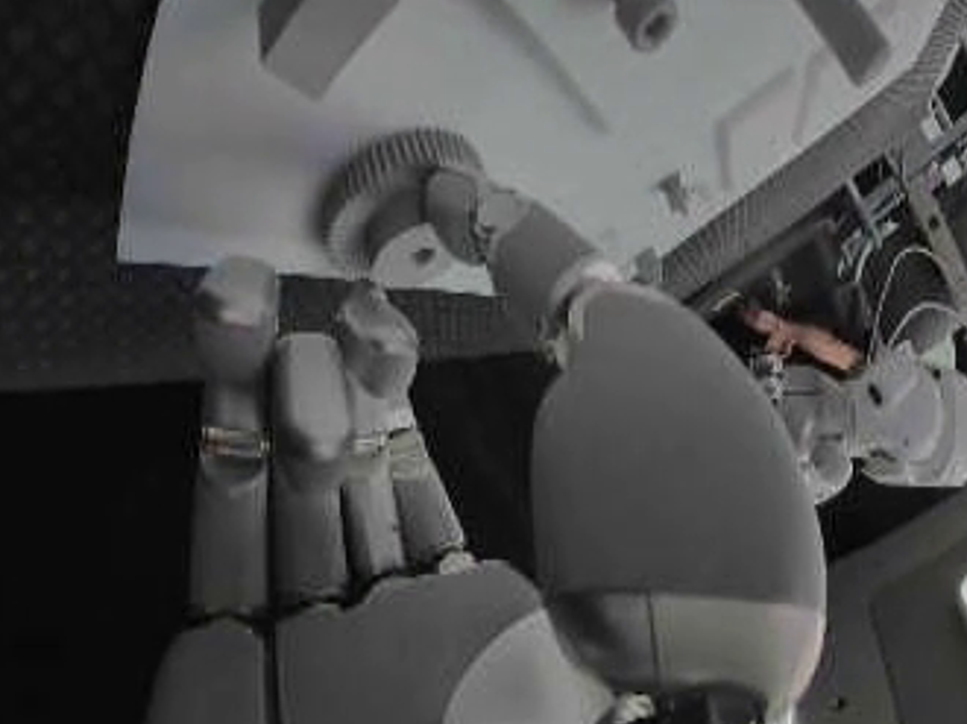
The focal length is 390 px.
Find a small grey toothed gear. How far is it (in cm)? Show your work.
Pixel: (397, 165)
Opposite edges: (325, 247), (450, 132)
Span in the image = √((450 - 325)² + (247 - 132)²) = 170 px
True span ≈ 4.8 cm
Distance from the camera = focal length · true span / span in the image = 390 · 4.8 / 170 = 11.0 cm
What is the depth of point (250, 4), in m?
0.060
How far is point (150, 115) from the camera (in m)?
0.067
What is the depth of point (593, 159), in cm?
16.5
